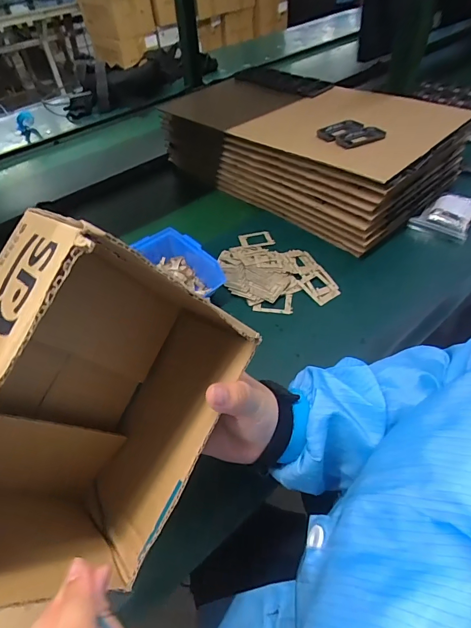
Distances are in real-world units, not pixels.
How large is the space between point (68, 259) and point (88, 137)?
98.7 cm

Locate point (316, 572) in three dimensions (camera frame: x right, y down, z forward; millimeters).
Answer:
(56, 178, 264)

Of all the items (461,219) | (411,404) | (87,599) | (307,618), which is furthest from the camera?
(461,219)

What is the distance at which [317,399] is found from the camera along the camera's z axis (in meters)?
0.323

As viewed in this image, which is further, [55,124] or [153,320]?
[55,124]

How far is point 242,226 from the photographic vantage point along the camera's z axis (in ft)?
2.176

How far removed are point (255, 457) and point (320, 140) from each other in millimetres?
502

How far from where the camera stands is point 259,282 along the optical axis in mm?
556

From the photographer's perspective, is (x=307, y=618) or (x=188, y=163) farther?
(x=188, y=163)

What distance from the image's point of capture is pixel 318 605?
9.44 inches

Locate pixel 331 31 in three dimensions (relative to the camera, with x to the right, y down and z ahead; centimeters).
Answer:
(36.1, -106.7, 145.1)

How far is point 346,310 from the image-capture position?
1.778ft

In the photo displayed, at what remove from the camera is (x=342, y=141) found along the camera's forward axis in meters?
0.593

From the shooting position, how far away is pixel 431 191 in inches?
25.44

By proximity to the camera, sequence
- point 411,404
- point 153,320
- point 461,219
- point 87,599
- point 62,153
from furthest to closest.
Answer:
1. point 62,153
2. point 461,219
3. point 411,404
4. point 153,320
5. point 87,599

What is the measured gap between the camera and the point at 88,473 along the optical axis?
32.4 centimetres

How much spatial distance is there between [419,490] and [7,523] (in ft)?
0.891

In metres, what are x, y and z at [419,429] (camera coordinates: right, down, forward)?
(0.132, 0.083, 0.275)

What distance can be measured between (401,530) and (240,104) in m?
0.817

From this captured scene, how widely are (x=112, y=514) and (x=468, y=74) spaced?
50.69 inches

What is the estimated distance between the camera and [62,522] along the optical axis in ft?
0.932

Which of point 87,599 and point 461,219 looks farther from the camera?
point 461,219

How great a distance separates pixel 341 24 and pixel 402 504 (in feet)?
5.671
